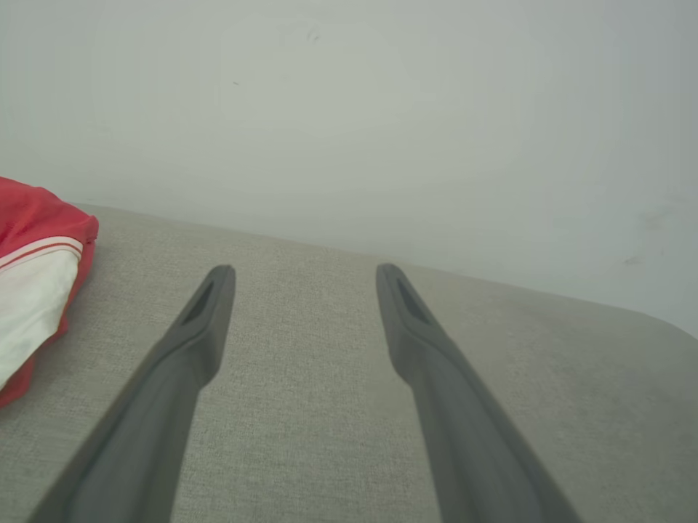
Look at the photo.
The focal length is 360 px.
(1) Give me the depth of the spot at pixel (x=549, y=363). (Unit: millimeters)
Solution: Depth: 388 millimeters.
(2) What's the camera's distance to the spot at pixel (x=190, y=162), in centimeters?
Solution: It's roughly 59.2 centimeters from the lens.
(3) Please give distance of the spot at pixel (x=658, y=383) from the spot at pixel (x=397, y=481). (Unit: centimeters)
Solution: That's roughly 36.5 centimeters.
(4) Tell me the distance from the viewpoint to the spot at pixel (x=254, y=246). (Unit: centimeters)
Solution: The depth is 43.9 centimeters.
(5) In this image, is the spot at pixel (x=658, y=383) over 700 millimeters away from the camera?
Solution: nope
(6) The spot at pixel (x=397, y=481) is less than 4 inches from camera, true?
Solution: nope
